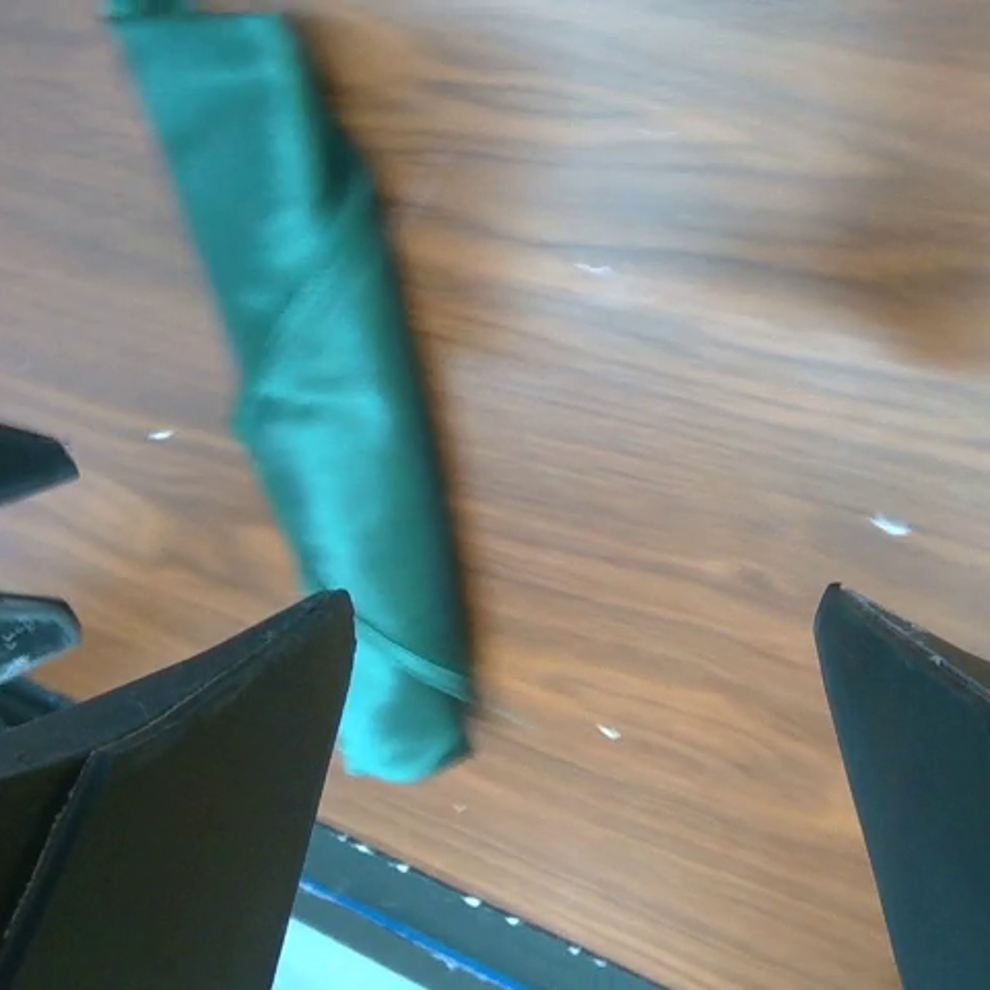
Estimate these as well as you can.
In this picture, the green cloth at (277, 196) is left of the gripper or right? left
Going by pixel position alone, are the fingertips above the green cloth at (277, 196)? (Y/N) N
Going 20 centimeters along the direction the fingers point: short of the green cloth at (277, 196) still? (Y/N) N
